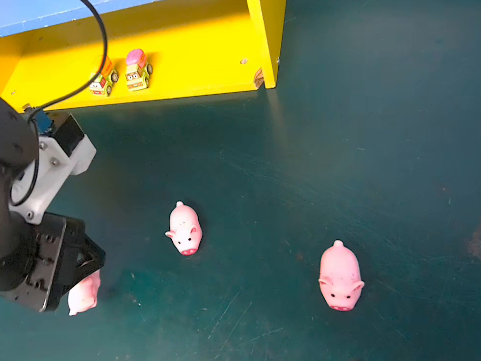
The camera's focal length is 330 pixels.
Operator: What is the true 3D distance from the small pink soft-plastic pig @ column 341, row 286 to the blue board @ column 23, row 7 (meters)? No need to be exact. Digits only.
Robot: 0.48
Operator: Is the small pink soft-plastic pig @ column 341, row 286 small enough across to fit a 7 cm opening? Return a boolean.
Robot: true
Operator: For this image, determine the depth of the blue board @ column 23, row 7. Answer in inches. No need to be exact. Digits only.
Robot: 17
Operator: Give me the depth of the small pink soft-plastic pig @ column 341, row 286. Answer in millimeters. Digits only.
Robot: 267
